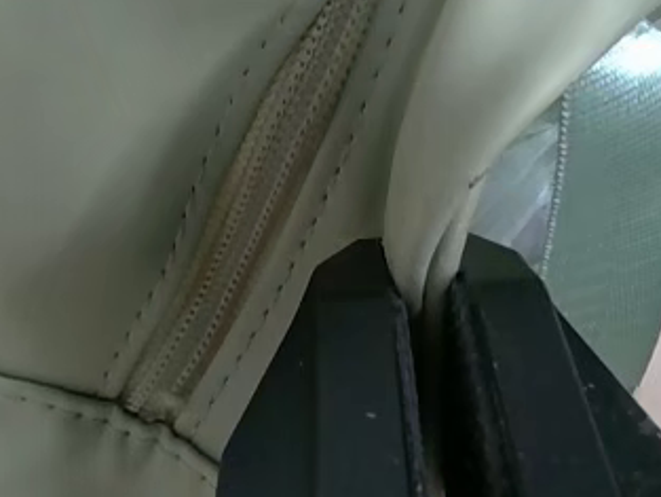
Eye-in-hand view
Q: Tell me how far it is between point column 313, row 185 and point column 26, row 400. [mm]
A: 48 millimeters
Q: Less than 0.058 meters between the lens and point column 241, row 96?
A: No
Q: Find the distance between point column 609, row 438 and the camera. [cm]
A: 6.5 centimeters
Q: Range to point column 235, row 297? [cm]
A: 10.4 centimeters
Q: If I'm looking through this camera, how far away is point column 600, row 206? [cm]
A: 11.5 centimeters
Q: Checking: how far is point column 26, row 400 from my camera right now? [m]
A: 0.111 meters
